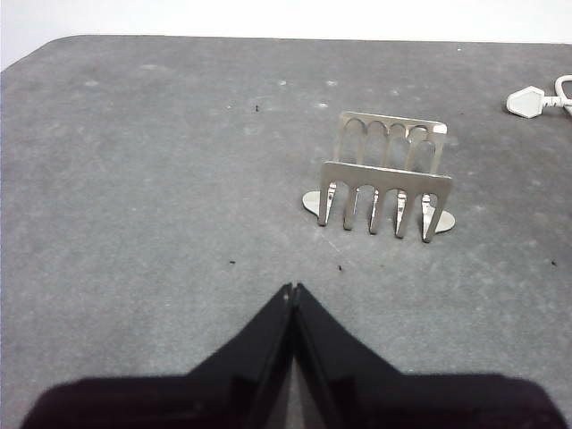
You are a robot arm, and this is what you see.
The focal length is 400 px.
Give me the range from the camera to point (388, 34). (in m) 0.687 m.
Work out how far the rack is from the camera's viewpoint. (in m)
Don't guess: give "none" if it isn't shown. 0.267 m.
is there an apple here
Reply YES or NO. NO.
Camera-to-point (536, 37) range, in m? 0.691 m.
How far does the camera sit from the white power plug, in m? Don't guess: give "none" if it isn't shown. 0.451 m.
